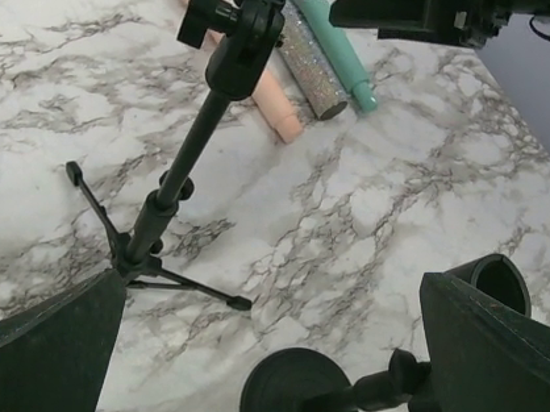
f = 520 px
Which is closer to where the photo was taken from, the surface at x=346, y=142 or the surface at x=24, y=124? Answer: the surface at x=24, y=124
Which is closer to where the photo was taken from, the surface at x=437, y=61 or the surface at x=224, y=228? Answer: the surface at x=224, y=228
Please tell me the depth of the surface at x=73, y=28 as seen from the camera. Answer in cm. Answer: ~52.8cm
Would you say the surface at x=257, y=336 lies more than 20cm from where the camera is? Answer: yes
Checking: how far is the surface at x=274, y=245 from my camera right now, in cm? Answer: ~51.1cm
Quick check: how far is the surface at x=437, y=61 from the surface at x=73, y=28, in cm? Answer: ~51.6cm
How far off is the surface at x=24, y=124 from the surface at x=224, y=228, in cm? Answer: ~19.8cm
